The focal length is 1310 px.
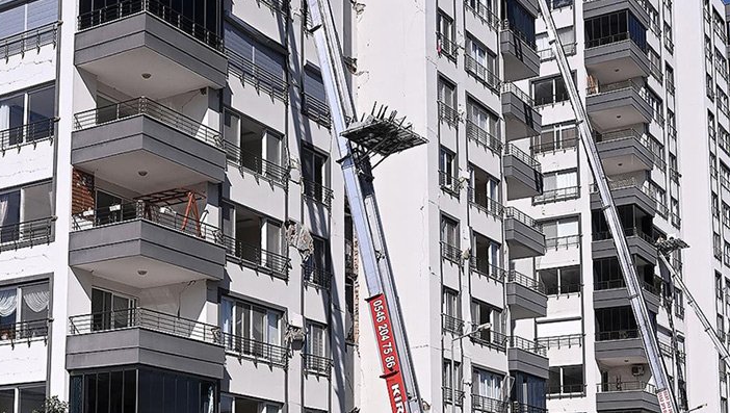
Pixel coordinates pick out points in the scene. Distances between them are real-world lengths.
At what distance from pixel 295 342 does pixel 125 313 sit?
7.68m

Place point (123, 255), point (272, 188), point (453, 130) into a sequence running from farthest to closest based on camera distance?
1. point (453, 130)
2. point (272, 188)
3. point (123, 255)

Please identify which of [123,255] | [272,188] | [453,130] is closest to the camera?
[123,255]

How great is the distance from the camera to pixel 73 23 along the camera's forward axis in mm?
46061

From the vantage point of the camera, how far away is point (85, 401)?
42.6 meters

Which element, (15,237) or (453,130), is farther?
(453,130)

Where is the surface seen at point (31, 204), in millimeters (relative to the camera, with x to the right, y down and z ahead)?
(-11588, -72, 45526)

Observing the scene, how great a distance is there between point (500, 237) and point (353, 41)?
12659mm

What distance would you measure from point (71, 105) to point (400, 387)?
15.0 metres

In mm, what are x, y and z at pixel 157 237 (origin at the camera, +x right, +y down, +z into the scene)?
(-6966, 1048, 44005)

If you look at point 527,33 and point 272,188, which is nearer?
point 272,188

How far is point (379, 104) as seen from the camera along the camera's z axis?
204 ft

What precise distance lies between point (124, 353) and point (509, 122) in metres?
34.3

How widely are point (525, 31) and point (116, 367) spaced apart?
38.9m

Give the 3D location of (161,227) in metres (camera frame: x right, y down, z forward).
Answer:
(-6.87, 0.70, 44.29)

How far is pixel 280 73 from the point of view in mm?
54465

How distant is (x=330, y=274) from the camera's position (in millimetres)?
55399

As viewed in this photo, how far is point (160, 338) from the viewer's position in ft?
141

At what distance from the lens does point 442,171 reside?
61.8 m

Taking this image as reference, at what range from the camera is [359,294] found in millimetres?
58880

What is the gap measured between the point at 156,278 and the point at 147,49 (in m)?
8.15

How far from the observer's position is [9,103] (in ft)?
154
